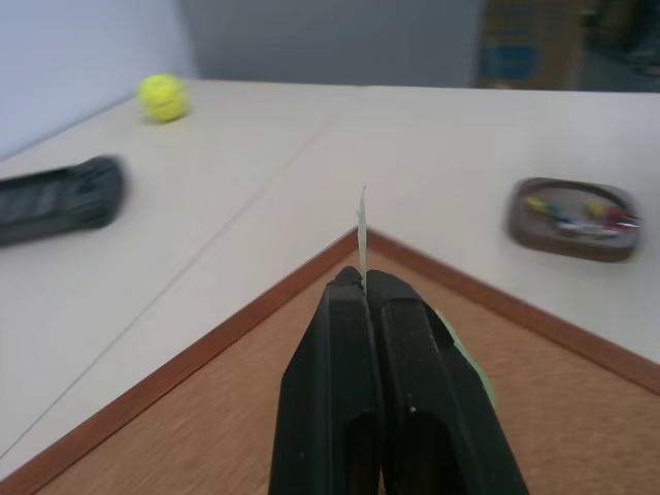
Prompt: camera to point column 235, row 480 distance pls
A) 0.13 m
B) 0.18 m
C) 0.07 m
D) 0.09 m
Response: B

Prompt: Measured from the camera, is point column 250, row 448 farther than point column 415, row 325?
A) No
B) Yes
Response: B

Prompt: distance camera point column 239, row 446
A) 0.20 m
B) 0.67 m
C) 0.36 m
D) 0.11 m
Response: A

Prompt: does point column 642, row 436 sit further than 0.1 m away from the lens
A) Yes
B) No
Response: A

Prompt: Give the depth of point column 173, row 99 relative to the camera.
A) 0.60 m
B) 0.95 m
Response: A

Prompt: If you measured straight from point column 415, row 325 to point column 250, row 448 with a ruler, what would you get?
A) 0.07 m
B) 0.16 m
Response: B

